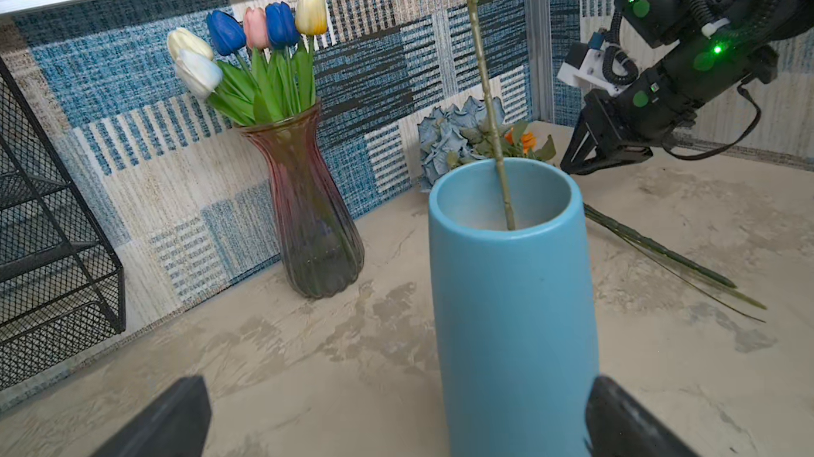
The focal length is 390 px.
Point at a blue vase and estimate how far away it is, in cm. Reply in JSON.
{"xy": [510, 281], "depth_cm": 16.6}
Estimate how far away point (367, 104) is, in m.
0.652
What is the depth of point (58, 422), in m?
0.400
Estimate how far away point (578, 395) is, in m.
0.191
